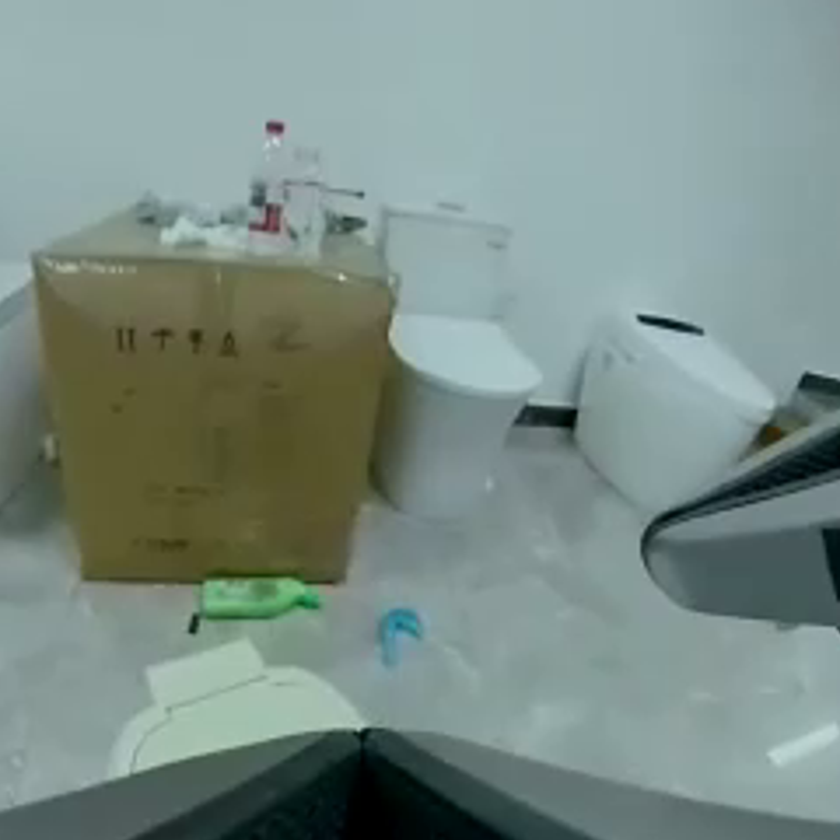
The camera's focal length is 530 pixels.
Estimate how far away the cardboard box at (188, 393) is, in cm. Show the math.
True size ≈ 57.1 cm
Edge pixels: (43, 393), (383, 393)
Size in pixels = 383 − 43 = 340 px
Depth = focal length × true size / size in pixels = 530 × 57.1 / 340 = 89.0 cm
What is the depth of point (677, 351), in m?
1.49
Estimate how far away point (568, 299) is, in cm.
173.2
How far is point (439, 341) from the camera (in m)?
1.31
